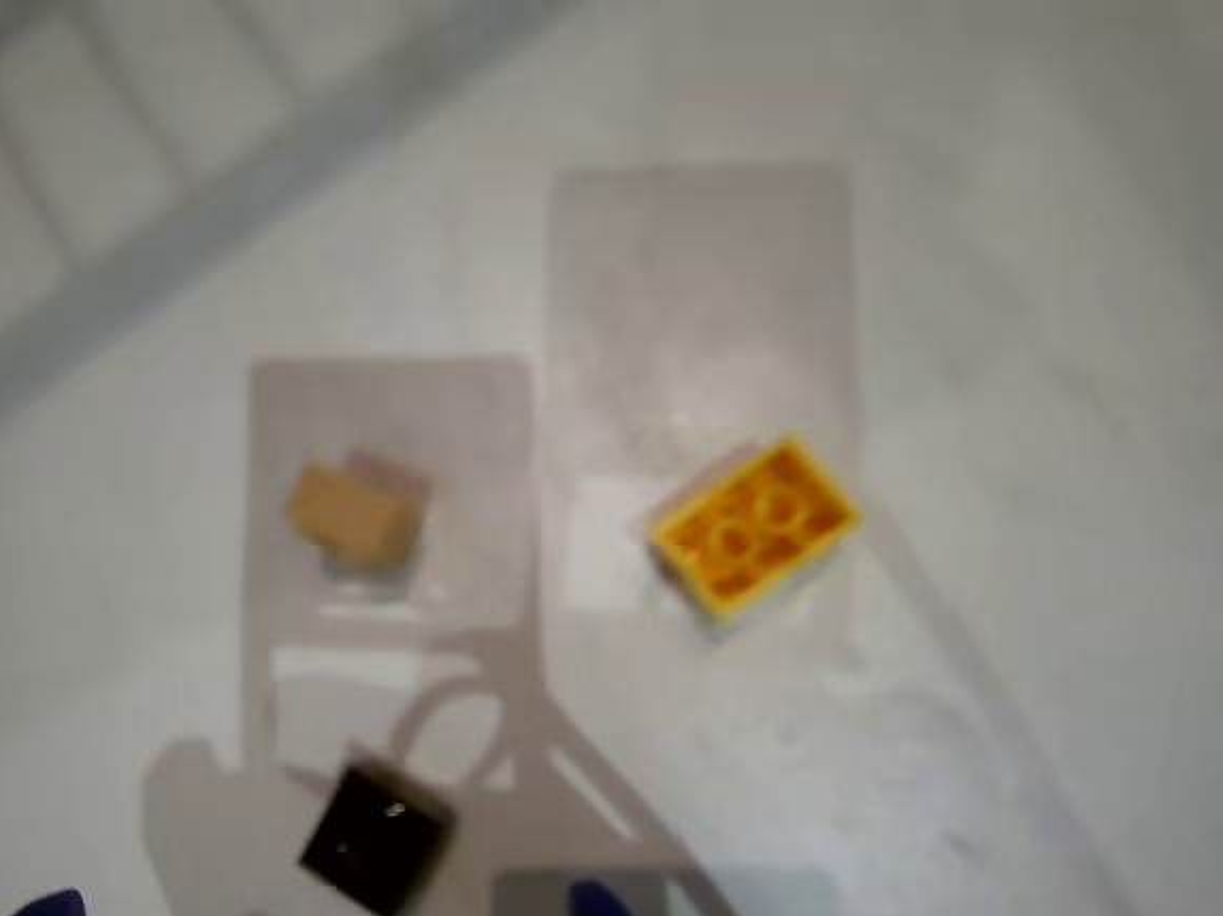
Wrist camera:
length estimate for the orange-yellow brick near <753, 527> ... 24 millimeters
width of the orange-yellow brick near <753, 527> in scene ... 16 millimeters
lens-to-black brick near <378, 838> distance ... 104 millimeters
